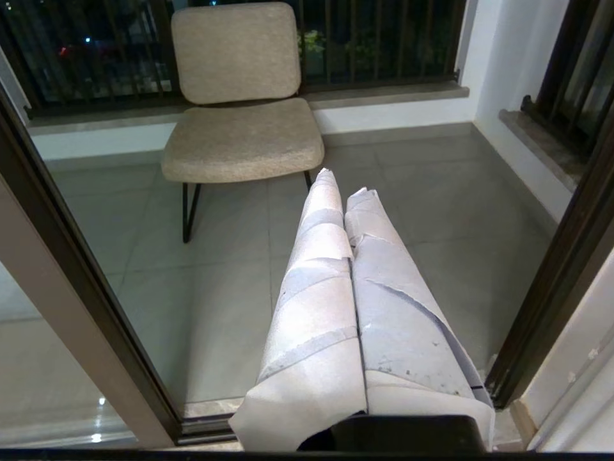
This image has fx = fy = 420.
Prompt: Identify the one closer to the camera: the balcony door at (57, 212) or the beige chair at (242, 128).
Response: The balcony door

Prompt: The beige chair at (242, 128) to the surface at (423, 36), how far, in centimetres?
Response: 106.3 centimetres

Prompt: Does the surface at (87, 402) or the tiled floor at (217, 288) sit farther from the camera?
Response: The tiled floor at (217, 288)

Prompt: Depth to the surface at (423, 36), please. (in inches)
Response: 81.4 inches

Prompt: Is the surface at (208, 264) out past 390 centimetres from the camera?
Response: No

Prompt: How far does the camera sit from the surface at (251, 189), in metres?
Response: 2.049 metres

